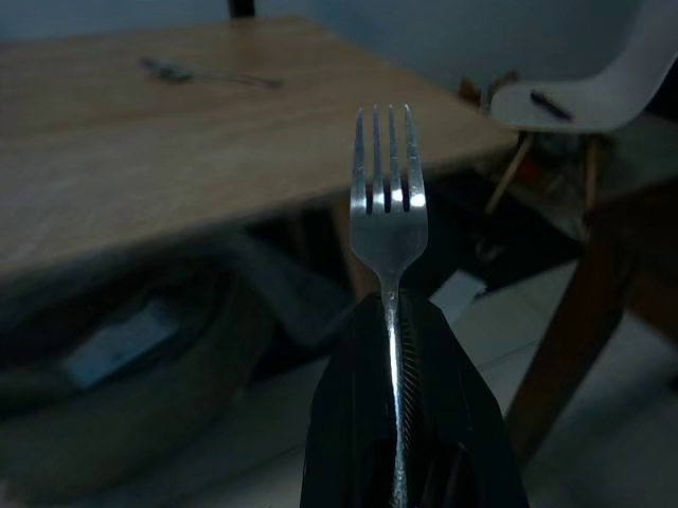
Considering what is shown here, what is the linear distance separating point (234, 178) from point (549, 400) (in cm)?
42.5

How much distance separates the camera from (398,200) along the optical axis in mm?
124

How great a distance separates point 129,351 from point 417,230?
0.56 metres

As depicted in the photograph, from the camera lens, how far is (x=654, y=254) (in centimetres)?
32.3

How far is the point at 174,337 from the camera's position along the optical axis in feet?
1.99

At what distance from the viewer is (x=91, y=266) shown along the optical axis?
29.1 centimetres

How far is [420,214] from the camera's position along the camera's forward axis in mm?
121

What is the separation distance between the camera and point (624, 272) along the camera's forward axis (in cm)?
34.8

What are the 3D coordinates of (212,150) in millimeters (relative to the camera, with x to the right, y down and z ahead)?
(-121, -92, 400)

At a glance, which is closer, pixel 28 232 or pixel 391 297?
pixel 391 297

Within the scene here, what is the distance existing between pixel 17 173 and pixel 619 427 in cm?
105.6

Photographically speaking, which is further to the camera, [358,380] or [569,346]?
[569,346]

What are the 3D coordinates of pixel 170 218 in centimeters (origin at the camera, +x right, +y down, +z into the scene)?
(-12.8, -2.3, 31.9)

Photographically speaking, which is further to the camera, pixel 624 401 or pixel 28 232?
pixel 624 401

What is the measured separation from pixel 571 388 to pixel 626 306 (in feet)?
0.51

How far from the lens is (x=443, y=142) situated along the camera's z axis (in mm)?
400

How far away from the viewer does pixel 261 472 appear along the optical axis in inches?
31.79
